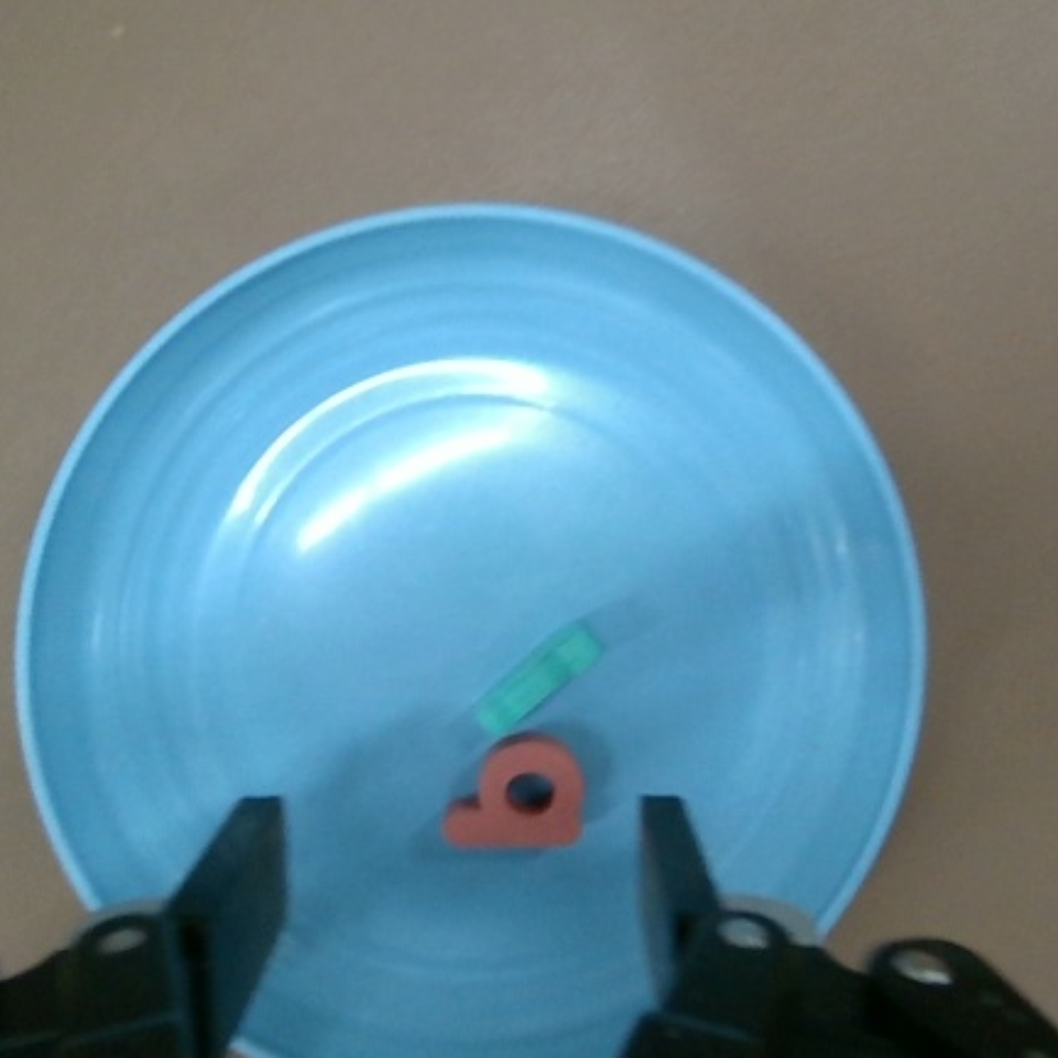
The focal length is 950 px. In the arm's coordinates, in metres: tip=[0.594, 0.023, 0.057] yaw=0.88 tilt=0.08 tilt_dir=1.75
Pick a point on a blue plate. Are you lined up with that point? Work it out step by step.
Blue plate: pixel (219, 493)
Going straight down, the gripper lands at: (462, 734)
Error right in the picture: about -0.056 m
Error up in the picture: about 0.059 m
Picture right, in the arm's axes = (cos(yaw), sin(yaw)) = (cos(0.88), sin(0.88)) = (0.637, 0.771)
Picture up, in the arm's axes = (-sin(yaw), cos(yaw)) = (-0.771, 0.637)
Move = error right * picture right + error up * picture up = -0.056 * (0.637, 0.771) + 0.059 * (-0.771, 0.637) = (-0.081, -0.006) m
Goal = tip + move = (0.594, 0.023) + (-0.081, -0.006) = (0.513, 0.017) m
Distance to move = sqrt((-0.081)^2 + (-0.006)^2) = 0.081 m
Lined up (within 0.02 m)? 0.081 >= 0.02, so no
